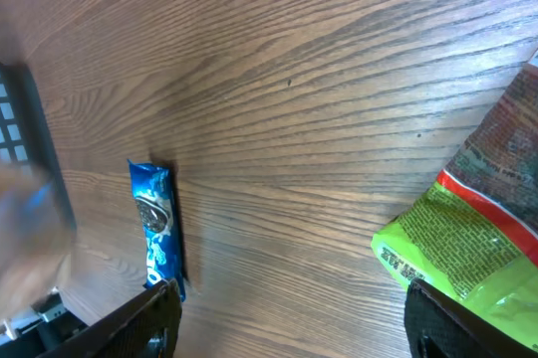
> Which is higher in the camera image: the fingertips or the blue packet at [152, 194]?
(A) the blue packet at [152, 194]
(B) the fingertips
(A) the blue packet at [152, 194]
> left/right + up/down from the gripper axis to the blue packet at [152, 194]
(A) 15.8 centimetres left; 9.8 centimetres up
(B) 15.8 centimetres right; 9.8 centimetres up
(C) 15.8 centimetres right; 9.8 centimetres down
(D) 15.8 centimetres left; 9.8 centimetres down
(D) 15.8 centimetres left; 9.8 centimetres down
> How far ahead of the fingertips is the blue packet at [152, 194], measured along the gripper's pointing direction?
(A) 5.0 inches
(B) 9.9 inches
(B) 9.9 inches
